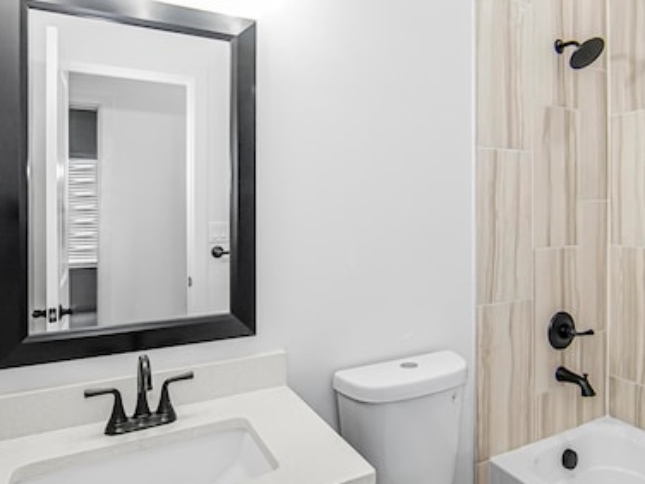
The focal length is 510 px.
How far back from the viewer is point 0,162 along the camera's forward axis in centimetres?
118

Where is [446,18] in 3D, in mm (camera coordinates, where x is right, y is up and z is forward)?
(410, 735, 1582)

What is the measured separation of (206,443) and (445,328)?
80cm

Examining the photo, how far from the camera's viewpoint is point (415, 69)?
1555mm

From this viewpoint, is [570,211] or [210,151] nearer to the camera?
[210,151]

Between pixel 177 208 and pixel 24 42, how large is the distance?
1.56ft

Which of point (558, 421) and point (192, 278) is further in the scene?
point (558, 421)

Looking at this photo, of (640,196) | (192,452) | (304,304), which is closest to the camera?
(192,452)

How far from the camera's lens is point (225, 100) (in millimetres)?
1353

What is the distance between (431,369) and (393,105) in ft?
2.62

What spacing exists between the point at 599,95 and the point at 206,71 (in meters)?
1.47

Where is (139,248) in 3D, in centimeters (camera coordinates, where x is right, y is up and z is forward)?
(-43, -1, 133)

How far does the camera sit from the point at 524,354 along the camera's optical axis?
178 centimetres

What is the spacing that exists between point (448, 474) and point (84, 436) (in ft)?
3.17

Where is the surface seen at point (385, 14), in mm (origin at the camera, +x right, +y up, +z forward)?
(194, 694, 1498)

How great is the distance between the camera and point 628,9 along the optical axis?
5.69ft

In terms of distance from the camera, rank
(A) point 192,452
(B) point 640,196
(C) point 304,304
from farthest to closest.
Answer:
(B) point 640,196 > (C) point 304,304 > (A) point 192,452

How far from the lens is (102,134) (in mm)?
1281

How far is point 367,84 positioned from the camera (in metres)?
1.49

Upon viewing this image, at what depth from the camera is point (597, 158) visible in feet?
6.08

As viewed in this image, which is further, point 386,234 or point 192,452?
point 386,234

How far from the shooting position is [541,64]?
5.63ft

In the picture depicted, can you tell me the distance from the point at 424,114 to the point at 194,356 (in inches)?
38.0
